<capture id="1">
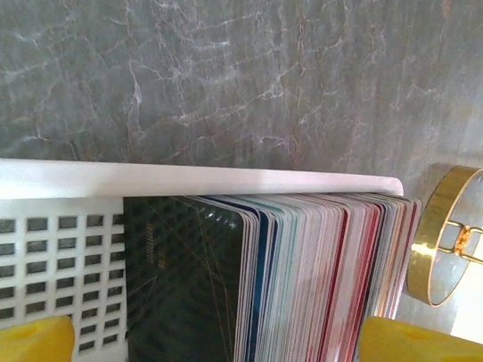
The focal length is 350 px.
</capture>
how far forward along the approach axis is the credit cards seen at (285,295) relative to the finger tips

22 mm

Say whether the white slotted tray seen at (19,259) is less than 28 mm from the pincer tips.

Nope

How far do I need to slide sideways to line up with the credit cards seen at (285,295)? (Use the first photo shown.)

22 mm to the right

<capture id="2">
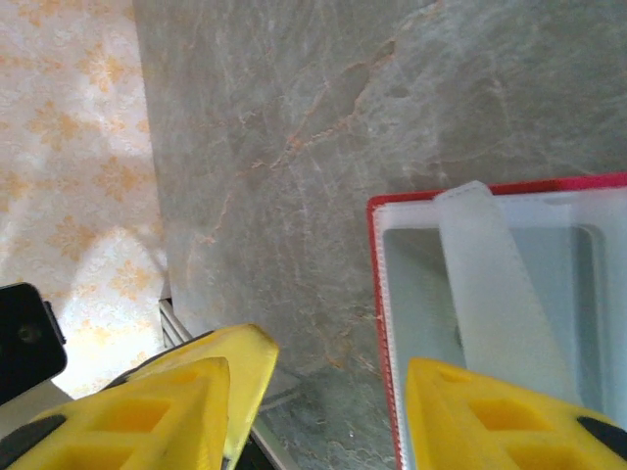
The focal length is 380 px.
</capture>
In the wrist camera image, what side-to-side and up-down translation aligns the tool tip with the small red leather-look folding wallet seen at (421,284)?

30 mm to the right, then 10 mm up

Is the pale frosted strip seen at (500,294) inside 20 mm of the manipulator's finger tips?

Nope

